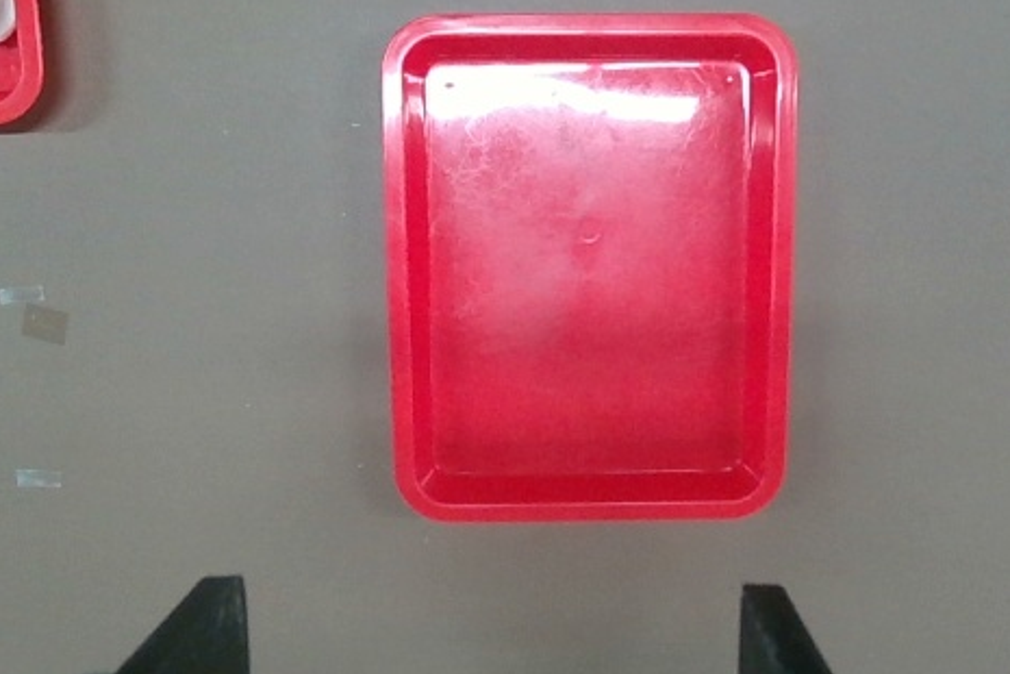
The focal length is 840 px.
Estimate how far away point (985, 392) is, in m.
0.590
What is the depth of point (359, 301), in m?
0.579
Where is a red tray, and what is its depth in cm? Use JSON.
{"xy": [587, 166], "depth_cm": 56.5}
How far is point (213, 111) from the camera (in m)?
0.561
